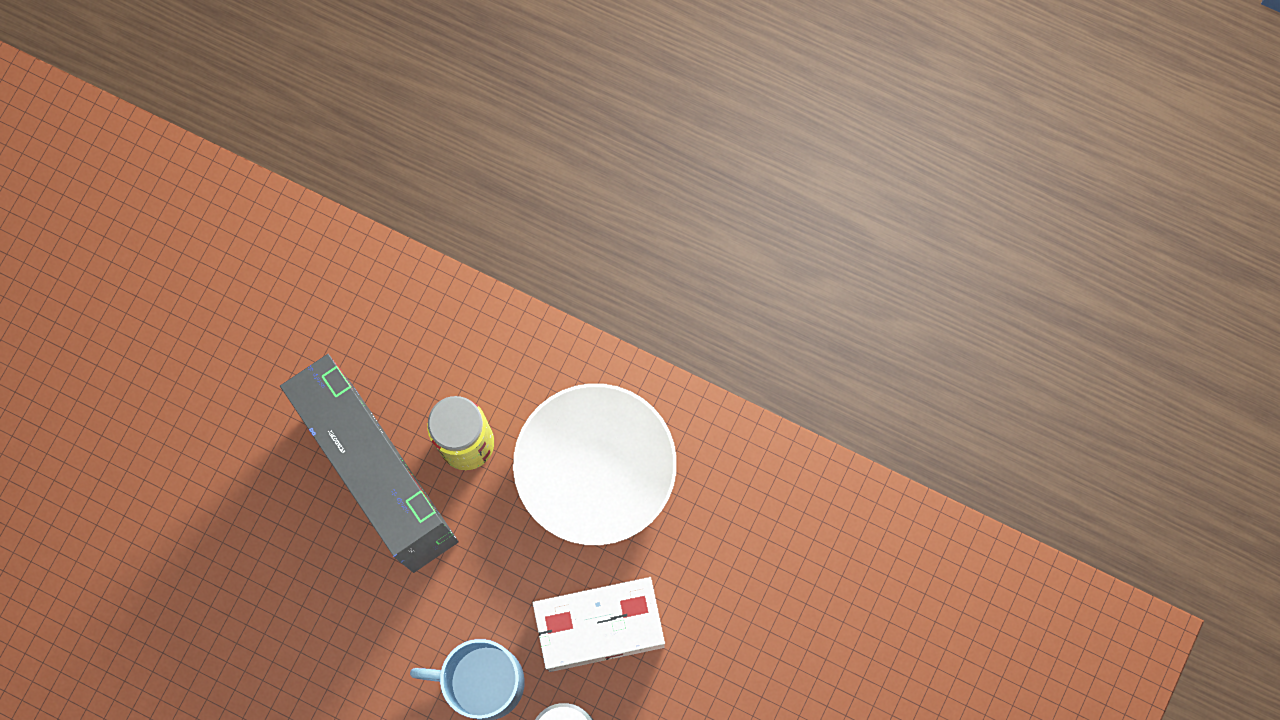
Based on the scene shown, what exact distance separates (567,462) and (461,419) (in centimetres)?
16.5

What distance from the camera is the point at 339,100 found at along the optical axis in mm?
2949

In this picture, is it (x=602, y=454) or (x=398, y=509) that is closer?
(x=398, y=509)

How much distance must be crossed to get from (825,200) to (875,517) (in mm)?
951

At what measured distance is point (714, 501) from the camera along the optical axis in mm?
2059

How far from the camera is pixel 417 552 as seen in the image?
1.95m

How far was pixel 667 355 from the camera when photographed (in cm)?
285.9

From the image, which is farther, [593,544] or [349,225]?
[349,225]

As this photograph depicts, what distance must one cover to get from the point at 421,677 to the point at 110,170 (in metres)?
0.69

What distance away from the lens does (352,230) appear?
2127 millimetres

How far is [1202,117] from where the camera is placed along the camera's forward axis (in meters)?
2.93

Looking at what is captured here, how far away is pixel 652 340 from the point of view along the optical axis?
2864mm

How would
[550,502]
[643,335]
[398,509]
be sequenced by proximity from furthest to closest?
[643,335] > [550,502] > [398,509]

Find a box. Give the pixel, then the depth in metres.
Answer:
(598,625), 1.964 metres

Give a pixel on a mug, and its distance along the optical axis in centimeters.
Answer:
(479,679), 201.7 centimeters

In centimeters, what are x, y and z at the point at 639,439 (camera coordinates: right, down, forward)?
(-0.1, 8.7, 206.1)

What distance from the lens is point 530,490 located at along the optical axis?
203.2 cm

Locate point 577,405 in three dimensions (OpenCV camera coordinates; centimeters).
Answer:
(-6.8, 4.9, 205.5)

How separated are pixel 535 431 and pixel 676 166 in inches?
38.22
